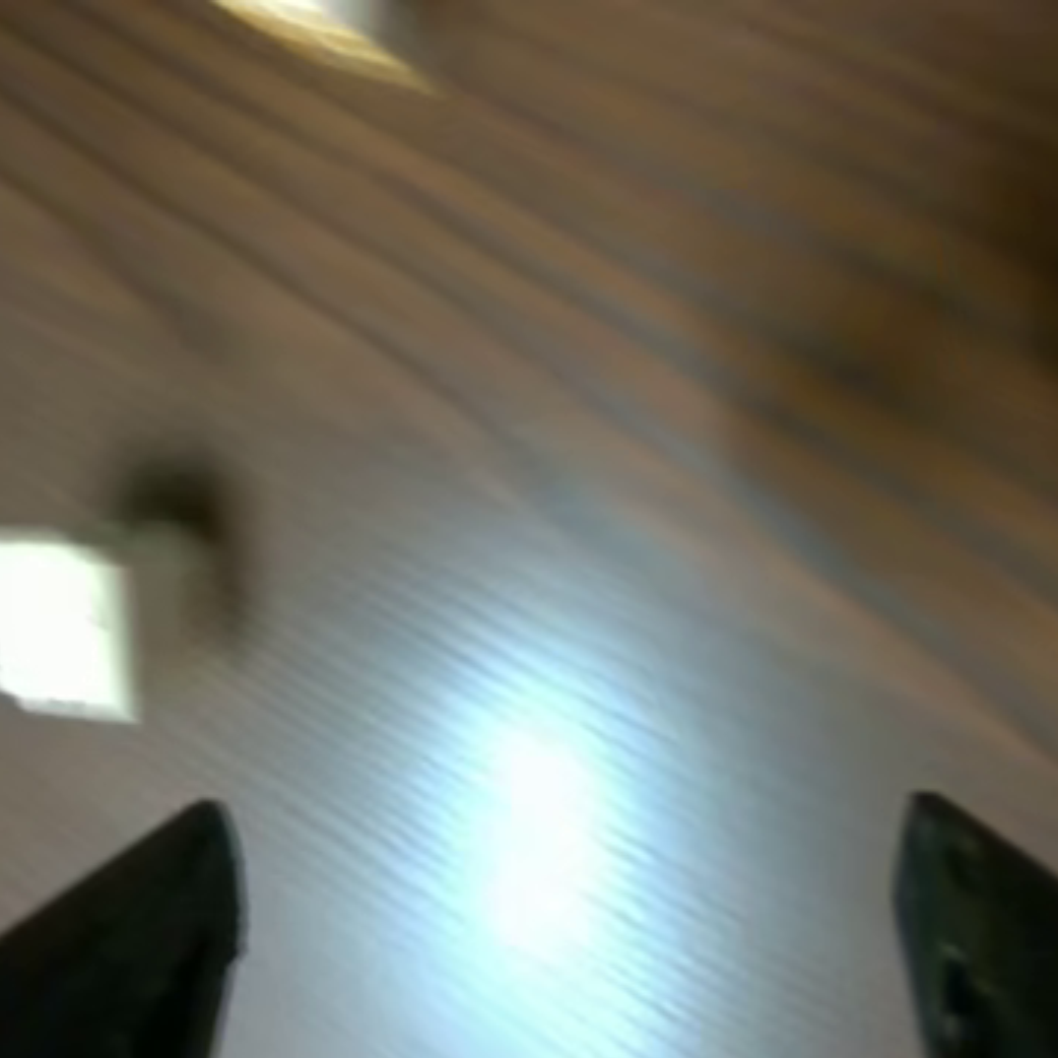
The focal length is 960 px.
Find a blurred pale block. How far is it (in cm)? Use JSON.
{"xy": [48, 619], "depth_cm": 18.0}
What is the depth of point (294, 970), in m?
0.210
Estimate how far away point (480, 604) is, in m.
0.185
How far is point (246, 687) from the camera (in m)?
0.204
